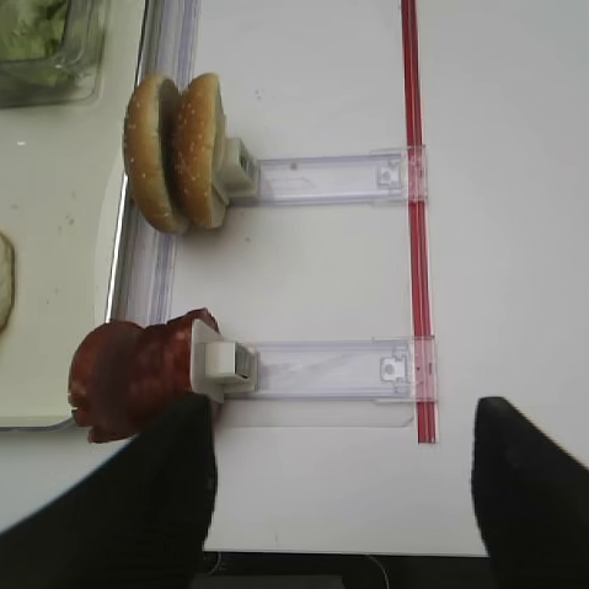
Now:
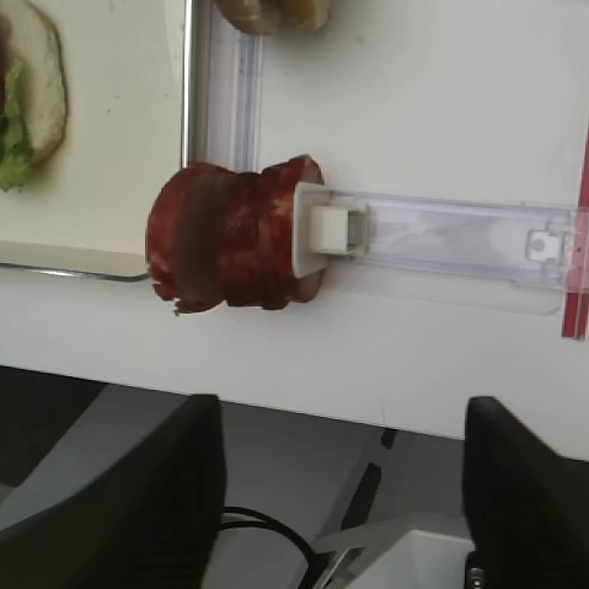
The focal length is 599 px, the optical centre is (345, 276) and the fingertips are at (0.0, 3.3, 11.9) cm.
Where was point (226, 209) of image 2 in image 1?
[138, 348]
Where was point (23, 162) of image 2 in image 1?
out of view
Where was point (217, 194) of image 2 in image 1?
[132, 341]
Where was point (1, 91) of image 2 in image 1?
out of view
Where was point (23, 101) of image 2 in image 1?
out of view
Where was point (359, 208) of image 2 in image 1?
[249, 350]
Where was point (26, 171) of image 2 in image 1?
out of view
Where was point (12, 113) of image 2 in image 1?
out of view
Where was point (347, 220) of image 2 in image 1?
[235, 350]
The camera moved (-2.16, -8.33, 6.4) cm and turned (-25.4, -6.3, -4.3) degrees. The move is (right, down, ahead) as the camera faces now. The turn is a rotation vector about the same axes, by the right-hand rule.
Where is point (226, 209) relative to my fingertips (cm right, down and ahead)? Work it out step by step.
In image 1: (138, 348)
Lens distortion: small
Corrected for the turn = (138, 348) rotated by (25.4, 6.3, 4.3) degrees = (207, 63)
Disparity in y = 63 − 209 = -146 px
Pixels from centre = 63 − 276 = -213 px
Depth = (focal length × move down − pixels from centre × move ahead) / disparity = (599 × (-8.33) − (-213) × 6.4) / (-146) = (-4989.67 − (-1363.2)) / (-146) = -3626.47 / (-146) = 24.8 cm
Right of the camera = (x − centre x) × depth / focal length = (226 − 345) × 24.8 / 599 = -4.9 cm
Down from the camera = (y − centre y) × depth / focal length = (209 − 276) × 24.8 / 599 = -2.8 cm
Offset = (right, down, depth) − fingertips = (-4.9, -2.8, 24.8) − (0.0, 3.3, 11.9) = (-4.9, -6.1, 12.9) cm
If I closed now, would that point be between the fingertips? no
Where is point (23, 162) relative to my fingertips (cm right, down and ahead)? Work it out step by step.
In image 1: out of view, so can't triangulate
Depth by eye ≈ 29.7 cm
Right of the camera ≈ -15.8 cm
Down from the camera ≈ -5.6 cm
Offset = (right, down, depth) − fingertips = (-15.8, -5.6, 29.7) − (0.0, 3.3, 11.9) = (-15.8, -8.9, 17.8) cm
If I closed now, would that point be between the fingertips? no
